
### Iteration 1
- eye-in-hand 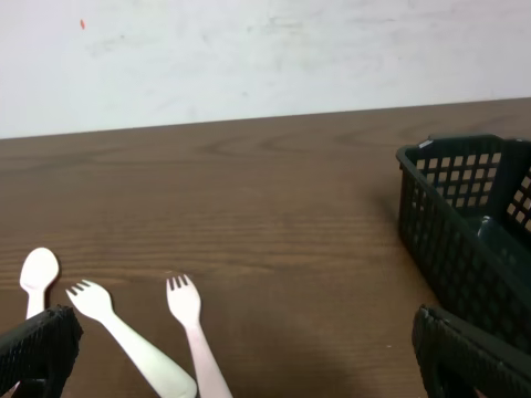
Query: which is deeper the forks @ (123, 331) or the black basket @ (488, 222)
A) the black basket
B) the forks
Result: A
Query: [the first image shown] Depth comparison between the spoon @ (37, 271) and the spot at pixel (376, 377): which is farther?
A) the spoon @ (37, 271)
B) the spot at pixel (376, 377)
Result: A

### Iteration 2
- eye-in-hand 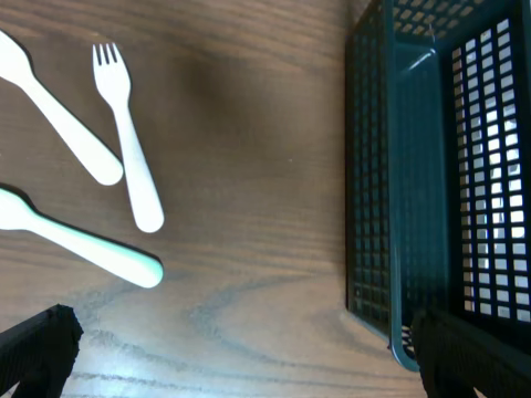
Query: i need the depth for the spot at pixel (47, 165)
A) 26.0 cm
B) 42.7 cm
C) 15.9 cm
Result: A
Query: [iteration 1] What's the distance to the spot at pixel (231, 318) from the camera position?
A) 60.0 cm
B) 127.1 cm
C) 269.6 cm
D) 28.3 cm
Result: D
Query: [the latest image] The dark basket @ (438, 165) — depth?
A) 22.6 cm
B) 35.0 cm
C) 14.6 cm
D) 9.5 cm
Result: B
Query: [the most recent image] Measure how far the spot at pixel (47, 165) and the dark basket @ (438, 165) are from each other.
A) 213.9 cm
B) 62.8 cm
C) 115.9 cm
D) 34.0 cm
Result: D
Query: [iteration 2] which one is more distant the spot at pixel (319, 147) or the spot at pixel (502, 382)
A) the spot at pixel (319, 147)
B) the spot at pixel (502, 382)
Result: A
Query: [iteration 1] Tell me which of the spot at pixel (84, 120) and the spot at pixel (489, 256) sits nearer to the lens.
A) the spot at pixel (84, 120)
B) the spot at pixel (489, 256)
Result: B
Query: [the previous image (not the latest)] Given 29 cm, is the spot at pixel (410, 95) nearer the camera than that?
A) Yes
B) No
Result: B
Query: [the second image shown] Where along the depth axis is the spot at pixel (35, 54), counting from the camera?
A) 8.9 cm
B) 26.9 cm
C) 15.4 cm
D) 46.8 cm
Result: B
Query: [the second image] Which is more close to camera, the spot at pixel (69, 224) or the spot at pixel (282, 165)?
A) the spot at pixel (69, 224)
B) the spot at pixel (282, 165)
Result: A
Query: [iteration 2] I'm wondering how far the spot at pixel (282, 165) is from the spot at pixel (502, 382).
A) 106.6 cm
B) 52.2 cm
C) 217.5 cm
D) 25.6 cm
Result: D
